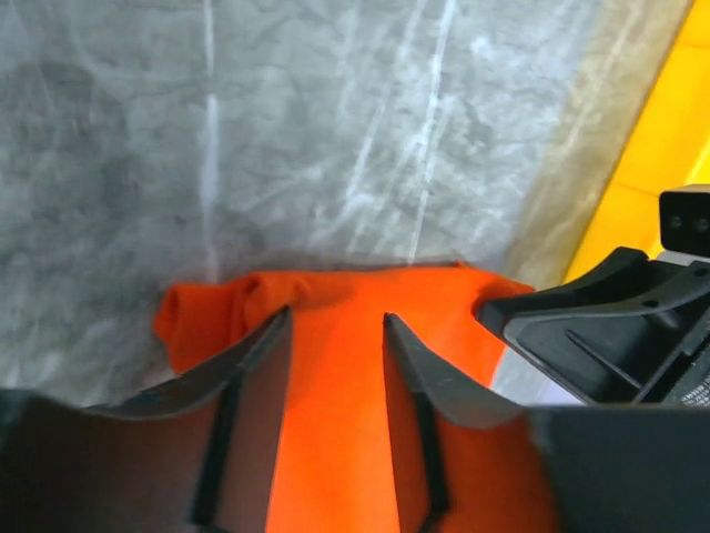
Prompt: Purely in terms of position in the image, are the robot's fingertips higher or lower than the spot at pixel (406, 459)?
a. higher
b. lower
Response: a

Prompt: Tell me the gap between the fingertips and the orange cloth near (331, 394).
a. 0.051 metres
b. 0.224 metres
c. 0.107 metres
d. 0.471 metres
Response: a

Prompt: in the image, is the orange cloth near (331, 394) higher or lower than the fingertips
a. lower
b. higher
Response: a

